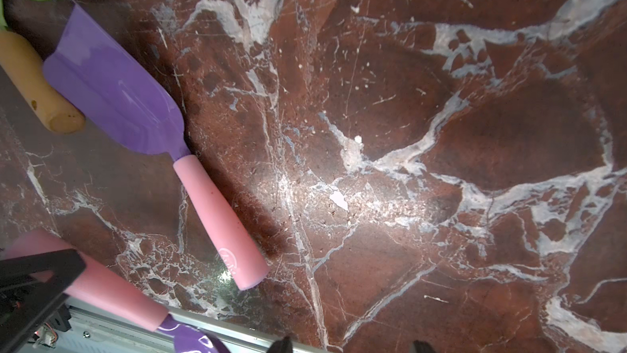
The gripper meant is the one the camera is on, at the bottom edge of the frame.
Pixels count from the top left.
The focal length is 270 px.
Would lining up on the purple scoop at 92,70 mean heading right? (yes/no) no
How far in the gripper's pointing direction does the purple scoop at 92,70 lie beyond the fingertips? about 138 mm
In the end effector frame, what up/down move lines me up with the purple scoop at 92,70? up by 78 mm
